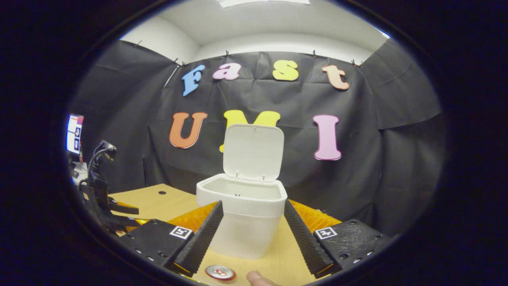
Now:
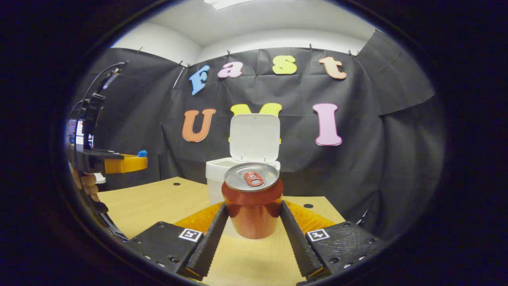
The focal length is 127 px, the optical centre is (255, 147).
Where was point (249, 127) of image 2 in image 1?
[248, 140]
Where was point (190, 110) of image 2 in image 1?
[179, 112]
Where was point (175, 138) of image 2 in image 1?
[162, 142]
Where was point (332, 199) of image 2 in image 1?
[328, 211]
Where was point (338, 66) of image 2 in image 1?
[341, 75]
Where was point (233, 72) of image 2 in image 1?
[230, 74]
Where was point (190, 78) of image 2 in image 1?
[183, 77]
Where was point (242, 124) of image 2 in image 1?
[240, 136]
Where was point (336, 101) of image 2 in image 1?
[337, 113]
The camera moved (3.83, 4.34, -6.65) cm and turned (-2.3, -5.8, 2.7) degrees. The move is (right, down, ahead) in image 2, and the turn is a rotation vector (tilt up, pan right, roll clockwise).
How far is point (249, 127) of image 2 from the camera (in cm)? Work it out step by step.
Match in image 1: (248, 140)
Lens distortion: small
Corrected for the turn = (248, 140) rotated by (2.3, 5.8, -2.7) degrees = (260, 135)
Shift in x = 260 - 249 = 11 px
Pixels from centre = 260 - 255 = 5 px
Depth = (focal length * move right - pixels from centre * move ahead) / shift = (127 * 3.83 - 5 * (-6.65)) / 11 = (486.41 - (-33.25)) / 11 = 519.66 / 11 = 47.2 cm
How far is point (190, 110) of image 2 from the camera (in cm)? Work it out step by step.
Match in image 1: (179, 112)
Lens distortion: too large to triangulate
Depth ≈ 94.2 cm
